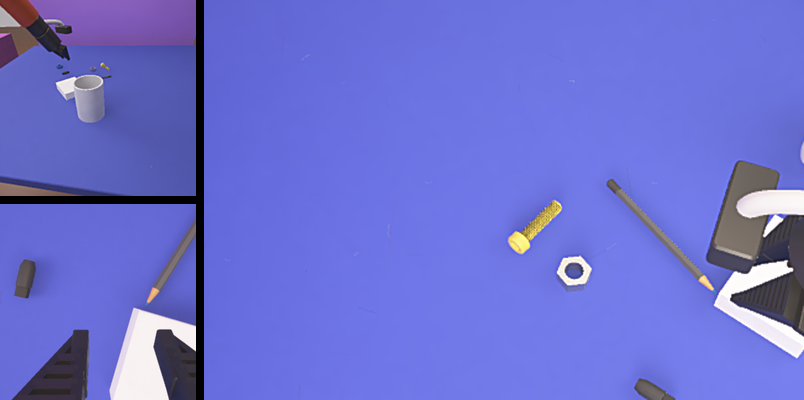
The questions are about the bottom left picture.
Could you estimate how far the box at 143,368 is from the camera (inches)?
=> Estimated at 6.1 in.
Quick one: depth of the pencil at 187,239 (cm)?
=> The camera is 17.2 cm from the pencil at 187,239.
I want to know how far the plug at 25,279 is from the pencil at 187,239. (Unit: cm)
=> Best guess: 14.0 cm.
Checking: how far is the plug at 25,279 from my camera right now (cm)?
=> I'd estimate 16.7 cm.
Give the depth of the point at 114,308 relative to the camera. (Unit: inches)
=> 7.1 in.
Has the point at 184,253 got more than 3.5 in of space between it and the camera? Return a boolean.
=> True
